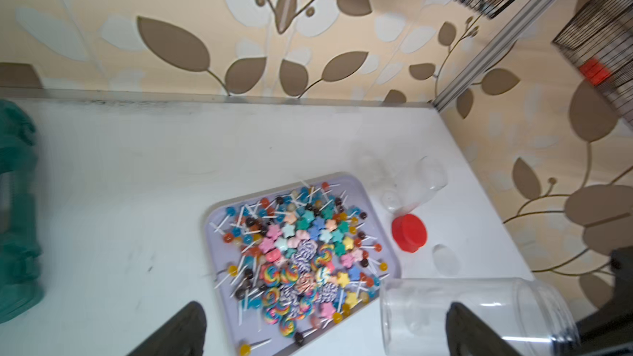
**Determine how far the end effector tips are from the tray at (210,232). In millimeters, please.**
327 millimeters

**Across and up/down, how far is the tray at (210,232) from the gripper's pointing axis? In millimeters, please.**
176 millimeters left, 147 millimeters down

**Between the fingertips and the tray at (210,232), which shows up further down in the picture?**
the fingertips

